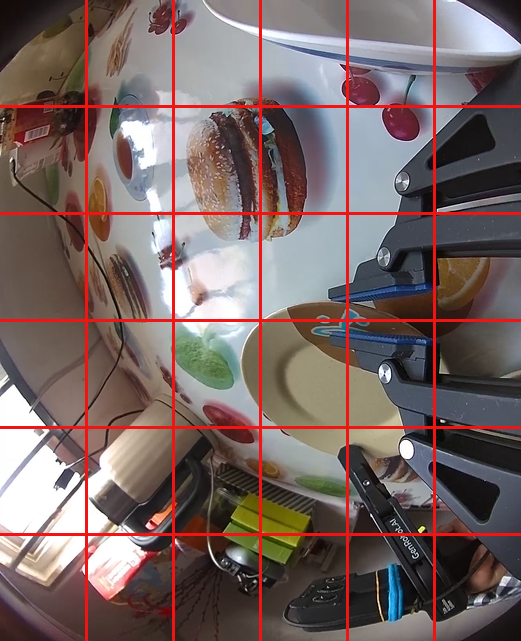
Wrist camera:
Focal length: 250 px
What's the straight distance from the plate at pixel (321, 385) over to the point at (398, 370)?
10.0 cm.
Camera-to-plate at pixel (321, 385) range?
16.9 cm.
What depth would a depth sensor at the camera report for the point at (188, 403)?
35.1 cm.
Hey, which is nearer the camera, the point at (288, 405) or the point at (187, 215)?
The point at (187, 215).
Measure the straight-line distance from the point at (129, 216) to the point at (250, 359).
17.9 cm.
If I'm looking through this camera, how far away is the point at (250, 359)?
17.3 cm.
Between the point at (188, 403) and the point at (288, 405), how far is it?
22.1 cm.
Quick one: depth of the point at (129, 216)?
19.4 cm.
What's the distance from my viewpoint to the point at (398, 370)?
7.4 cm.
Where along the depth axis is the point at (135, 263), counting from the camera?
22.6 cm.
